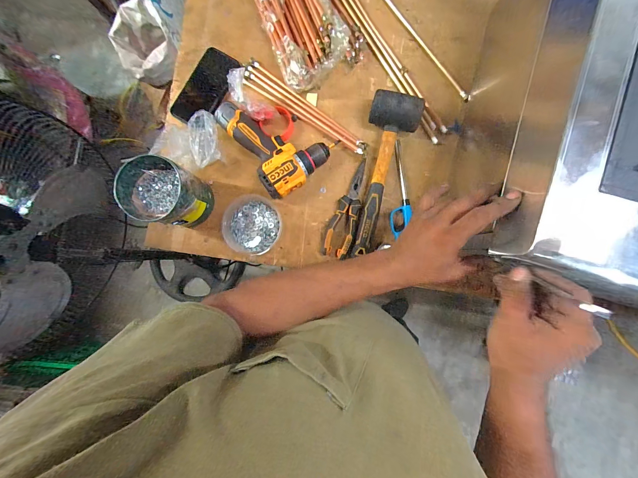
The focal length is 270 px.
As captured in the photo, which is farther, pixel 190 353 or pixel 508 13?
pixel 508 13

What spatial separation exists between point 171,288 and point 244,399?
1315 mm

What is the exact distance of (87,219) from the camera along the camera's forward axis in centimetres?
66.4

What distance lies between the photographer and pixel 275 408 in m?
0.18

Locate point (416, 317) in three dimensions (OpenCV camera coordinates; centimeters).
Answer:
(47.2, 38.0, 131.4)

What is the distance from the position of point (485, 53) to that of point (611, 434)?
1807 mm

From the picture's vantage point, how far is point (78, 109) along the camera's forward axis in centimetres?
107.2

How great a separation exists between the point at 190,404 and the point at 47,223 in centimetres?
61.5

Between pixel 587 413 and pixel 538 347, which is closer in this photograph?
pixel 538 347

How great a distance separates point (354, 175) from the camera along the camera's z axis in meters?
0.55

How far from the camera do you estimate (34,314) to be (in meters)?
0.54

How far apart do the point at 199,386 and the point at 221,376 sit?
0.03 m

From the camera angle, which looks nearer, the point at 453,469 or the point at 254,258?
the point at 453,469

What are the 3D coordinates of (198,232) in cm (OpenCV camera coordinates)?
(-24.8, -1.4, 55.6)

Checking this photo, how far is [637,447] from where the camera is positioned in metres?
1.25

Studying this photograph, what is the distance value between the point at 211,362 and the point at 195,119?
0.46 m

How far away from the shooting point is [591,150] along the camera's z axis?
23.8 centimetres

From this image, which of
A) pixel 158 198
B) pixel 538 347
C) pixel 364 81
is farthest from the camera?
pixel 364 81

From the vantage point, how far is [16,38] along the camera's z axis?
4.642ft

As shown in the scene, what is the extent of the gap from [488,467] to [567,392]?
4.820 feet

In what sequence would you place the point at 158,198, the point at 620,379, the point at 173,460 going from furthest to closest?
1. the point at 620,379
2. the point at 158,198
3. the point at 173,460

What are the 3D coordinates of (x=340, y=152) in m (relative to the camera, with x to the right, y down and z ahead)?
(0.044, -0.178, 0.554)

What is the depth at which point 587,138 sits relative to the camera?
0.787 ft
